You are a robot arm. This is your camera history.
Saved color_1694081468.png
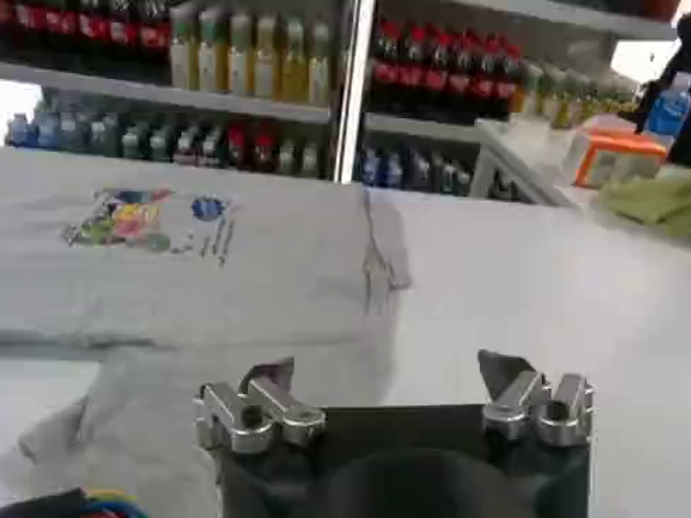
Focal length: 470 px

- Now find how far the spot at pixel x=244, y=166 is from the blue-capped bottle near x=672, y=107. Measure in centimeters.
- It comes to 107.0 cm.
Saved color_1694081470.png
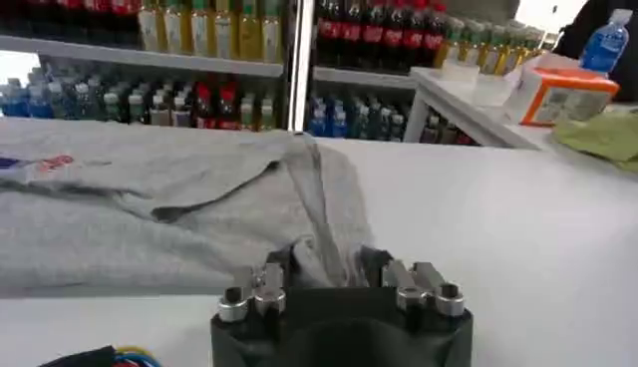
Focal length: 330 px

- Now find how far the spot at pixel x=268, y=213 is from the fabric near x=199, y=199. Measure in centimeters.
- approx 5.5 cm
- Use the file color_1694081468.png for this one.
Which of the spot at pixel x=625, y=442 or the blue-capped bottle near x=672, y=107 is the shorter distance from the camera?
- Going with the spot at pixel x=625, y=442.
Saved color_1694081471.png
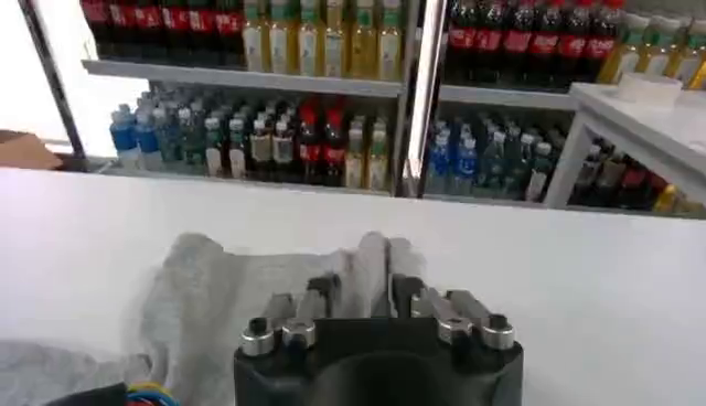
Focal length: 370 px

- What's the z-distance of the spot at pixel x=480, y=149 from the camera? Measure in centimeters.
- It's roughly 107.3 cm from the lens.
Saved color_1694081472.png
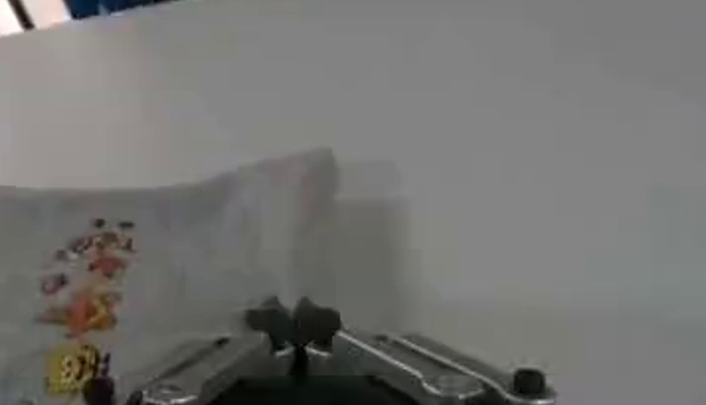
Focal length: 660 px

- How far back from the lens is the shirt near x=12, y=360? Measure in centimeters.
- It's roughly 23.9 cm from the lens.
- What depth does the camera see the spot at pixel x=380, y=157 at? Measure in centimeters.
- I'd estimate 30.7 cm.
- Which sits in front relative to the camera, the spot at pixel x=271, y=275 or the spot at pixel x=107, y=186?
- The spot at pixel x=271, y=275 is nearer.
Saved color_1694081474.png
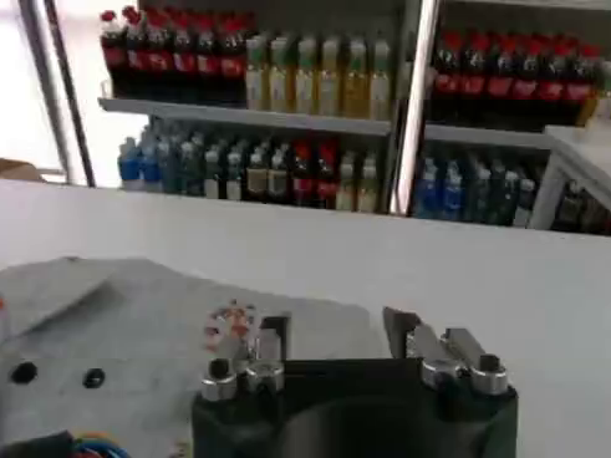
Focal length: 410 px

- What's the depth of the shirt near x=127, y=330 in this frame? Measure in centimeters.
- Looks like 32.7 cm.
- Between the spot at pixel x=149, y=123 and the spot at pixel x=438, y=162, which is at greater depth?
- The spot at pixel x=149, y=123 is farther.
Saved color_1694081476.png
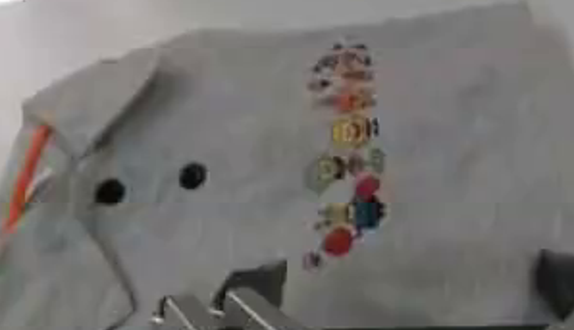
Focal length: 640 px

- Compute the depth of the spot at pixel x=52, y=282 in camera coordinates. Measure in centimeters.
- That's 31.8 cm.
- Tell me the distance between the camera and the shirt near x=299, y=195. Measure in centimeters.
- Its depth is about 30.2 cm.
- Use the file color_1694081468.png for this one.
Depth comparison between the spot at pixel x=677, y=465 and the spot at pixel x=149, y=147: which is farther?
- The spot at pixel x=149, y=147 is deeper.
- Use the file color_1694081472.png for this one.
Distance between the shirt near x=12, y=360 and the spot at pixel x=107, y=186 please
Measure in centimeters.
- Roughly 11.2 cm in a straight line.
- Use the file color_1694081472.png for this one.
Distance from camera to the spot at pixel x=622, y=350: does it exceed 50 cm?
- no
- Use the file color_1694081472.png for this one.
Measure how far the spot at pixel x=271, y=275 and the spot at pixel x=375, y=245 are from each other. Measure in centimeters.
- Around 4.6 cm.
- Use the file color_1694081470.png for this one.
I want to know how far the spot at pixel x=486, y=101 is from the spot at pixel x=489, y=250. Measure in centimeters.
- Looks like 57.0 cm.
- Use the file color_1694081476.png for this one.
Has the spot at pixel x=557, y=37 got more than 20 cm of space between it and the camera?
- yes
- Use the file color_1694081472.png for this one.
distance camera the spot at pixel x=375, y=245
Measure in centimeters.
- The depth is 26.8 cm.
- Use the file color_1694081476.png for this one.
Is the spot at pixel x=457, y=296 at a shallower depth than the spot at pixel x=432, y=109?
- yes
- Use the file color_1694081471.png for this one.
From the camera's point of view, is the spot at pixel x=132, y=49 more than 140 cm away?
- no
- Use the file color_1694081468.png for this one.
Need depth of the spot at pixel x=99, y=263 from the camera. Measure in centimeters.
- Looks like 41.1 cm.
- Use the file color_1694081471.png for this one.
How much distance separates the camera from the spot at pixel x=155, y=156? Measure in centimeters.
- About 112.2 cm from the camera.
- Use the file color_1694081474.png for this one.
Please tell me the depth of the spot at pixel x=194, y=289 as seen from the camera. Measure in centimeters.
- Depth: 37.4 cm.
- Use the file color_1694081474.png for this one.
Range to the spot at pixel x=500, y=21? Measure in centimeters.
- Estimated at 130.3 cm.
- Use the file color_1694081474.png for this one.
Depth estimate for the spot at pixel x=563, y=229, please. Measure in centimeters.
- Somewhere near 123.7 cm.
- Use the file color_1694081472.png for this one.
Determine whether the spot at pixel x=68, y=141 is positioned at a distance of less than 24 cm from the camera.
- no
